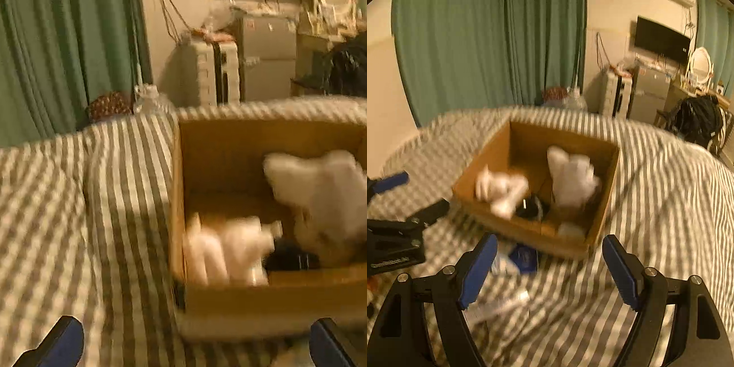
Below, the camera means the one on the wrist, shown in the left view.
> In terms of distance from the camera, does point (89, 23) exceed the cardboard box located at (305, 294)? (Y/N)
Y.
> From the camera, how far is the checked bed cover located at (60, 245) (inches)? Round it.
Roughly 11 in from the viewpoint.
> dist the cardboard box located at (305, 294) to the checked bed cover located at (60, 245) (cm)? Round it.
Roughly 23 cm in a straight line.
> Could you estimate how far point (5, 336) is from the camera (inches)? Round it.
I'd estimate 7 in.
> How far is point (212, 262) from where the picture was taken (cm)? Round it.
I'd say 23 cm.
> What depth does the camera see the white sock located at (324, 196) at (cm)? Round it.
26 cm from the camera.
